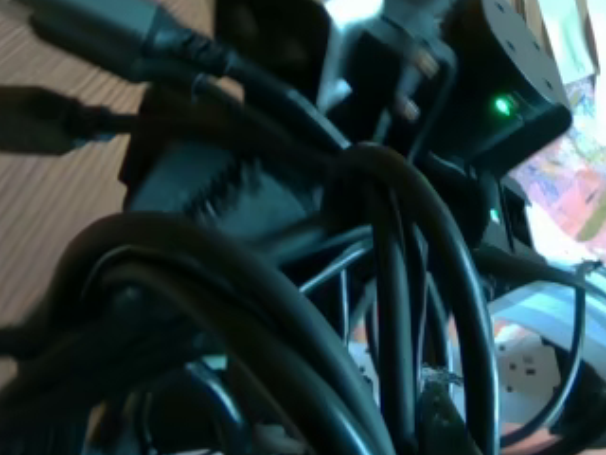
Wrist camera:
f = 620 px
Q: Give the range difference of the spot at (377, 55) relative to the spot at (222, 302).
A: The gap is 7.9 centimeters.
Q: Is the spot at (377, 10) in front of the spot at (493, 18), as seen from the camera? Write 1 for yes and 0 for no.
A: 1
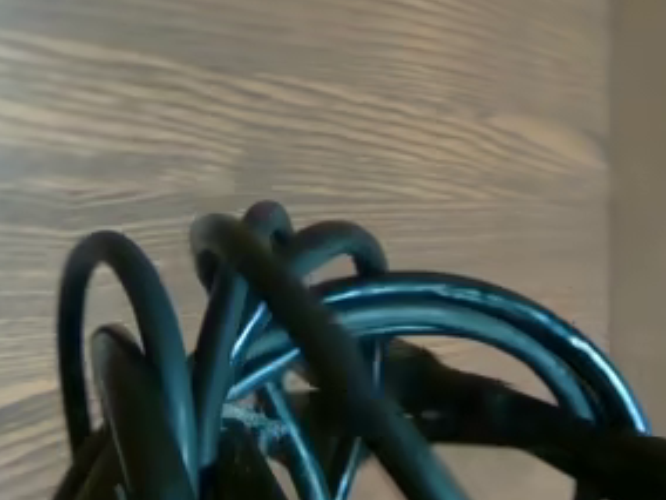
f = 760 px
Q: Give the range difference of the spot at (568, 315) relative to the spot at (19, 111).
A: The gap is 45.4 centimeters.
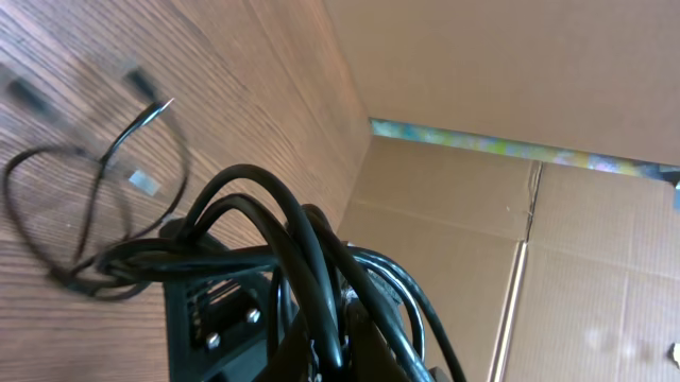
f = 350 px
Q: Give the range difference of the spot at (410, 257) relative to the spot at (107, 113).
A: The gap is 49.7 centimeters.
